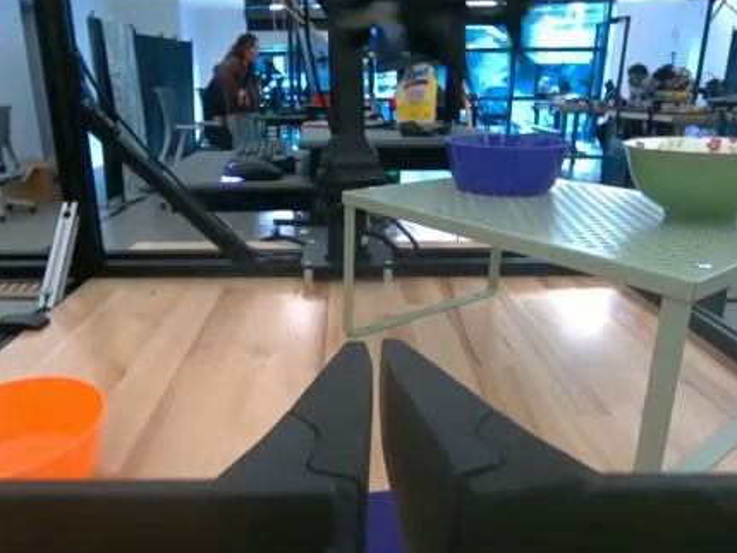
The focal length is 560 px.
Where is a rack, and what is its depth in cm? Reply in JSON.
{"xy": [603, 229], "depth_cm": 38.8}
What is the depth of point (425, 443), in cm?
7.4
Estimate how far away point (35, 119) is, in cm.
430.8
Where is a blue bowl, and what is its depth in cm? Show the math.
Pixel: (505, 164)
Edge pixels: (448, 162), (560, 165)
Size in pixels = √((560 - 448)² + (165 - 162)²) = 112 px
Actual size ≈ 10.1 cm
Distance = focal length · actual size / size in pixels = 560 · 10.1 / 112 = 50.5 cm
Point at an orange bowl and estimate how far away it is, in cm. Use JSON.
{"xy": [6, 431], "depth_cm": 40.0}
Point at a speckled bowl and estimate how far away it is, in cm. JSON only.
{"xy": [722, 172], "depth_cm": 36.8}
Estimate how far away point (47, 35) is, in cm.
67.2
